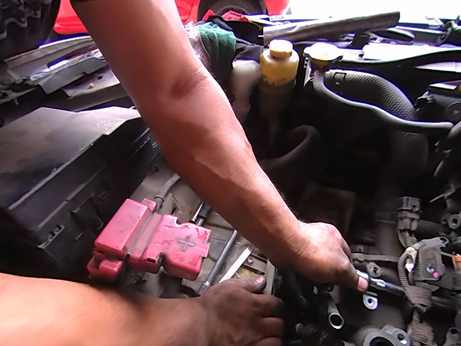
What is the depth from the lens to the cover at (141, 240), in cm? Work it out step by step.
Opposite edges: (94, 242), (209, 242)
Actual size across the line of sight ~ 11.8 cm
Size in pixels = 209 - 94 = 115 px
Focal length ~ 220 px
Depth = focal length * actual size / size in pixels = 220 * 11.8 / 115 = 22.6 cm
